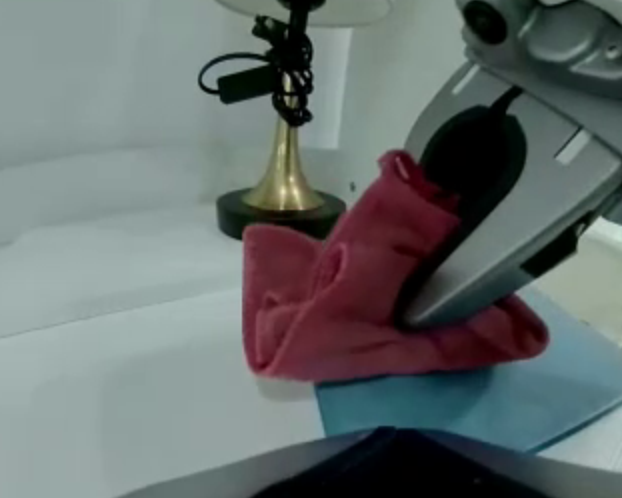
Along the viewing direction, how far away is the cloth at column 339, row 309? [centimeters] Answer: 10.9 cm
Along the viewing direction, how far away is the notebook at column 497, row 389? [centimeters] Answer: 11.9 cm
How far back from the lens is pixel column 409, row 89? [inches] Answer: 11.9 in
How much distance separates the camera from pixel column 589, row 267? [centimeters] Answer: 50.3 cm
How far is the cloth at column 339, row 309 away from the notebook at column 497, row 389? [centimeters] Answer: 9.2 cm
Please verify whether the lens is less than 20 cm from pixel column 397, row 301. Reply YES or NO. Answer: YES
